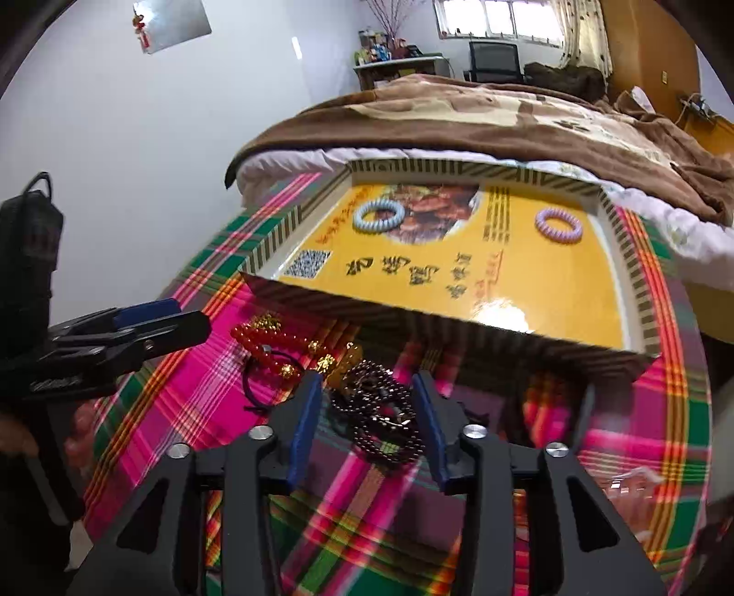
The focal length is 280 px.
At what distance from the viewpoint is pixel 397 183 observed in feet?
1.119

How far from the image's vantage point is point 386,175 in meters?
0.342

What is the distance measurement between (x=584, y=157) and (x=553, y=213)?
1.496 ft

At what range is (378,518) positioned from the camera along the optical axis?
120mm

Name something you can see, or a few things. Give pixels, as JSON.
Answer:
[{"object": "dark bead chain", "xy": [383, 415]}]

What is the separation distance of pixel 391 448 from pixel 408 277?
0.428ft

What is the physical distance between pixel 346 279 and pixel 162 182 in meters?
1.293

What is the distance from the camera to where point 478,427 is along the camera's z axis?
0.254 feet

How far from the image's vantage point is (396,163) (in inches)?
12.85

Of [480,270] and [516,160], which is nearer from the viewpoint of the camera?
[480,270]

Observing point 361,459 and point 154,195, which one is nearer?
point 361,459

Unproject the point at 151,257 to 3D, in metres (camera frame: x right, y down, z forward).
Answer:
(-0.993, -0.235, 1.026)

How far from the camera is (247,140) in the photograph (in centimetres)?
128.6

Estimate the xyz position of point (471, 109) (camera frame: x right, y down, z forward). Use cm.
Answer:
(35.6, -66.4, 72.1)

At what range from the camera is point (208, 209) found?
1.236 meters

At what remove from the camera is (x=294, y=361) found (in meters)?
0.195

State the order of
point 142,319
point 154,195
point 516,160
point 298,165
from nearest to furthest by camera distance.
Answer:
point 142,319 → point 516,160 → point 298,165 → point 154,195

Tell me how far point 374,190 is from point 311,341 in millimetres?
229
